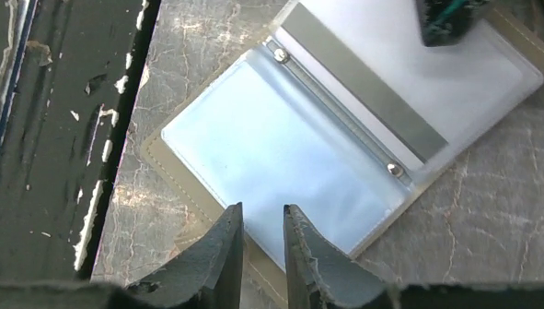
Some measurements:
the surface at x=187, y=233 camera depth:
19.0cm
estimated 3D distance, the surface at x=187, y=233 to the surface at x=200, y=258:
10.3cm
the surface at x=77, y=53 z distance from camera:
20.2cm
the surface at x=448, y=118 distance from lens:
16.3cm
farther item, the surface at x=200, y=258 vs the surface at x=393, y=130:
the surface at x=393, y=130
